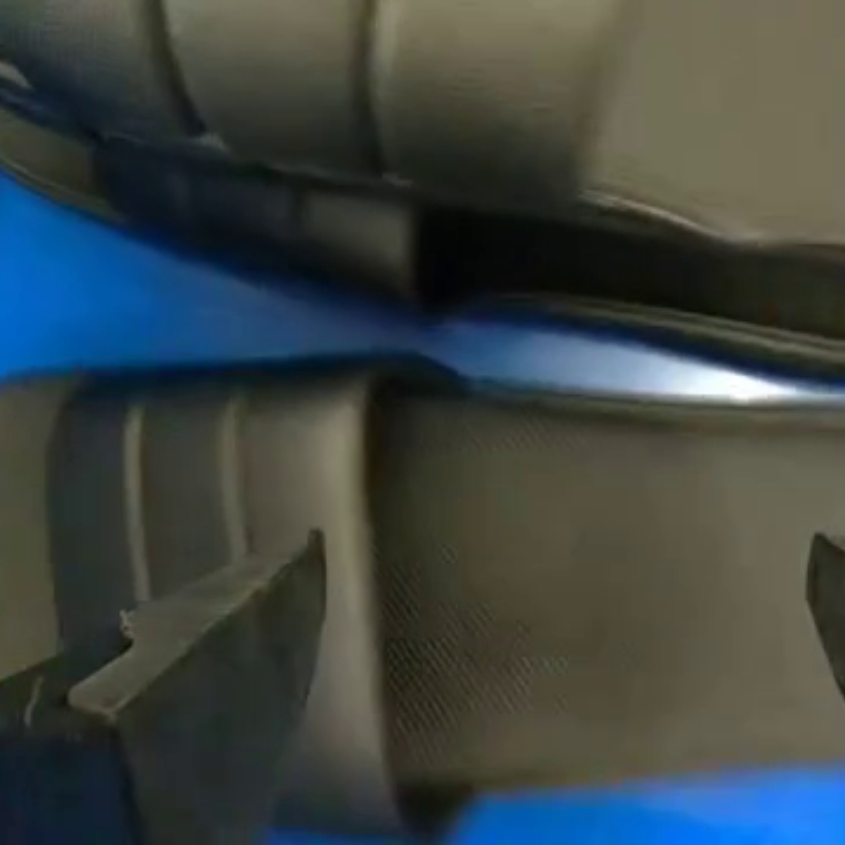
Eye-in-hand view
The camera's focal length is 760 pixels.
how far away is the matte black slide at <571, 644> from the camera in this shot 17.8 cm.
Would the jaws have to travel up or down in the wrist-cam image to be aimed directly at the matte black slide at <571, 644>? Down.
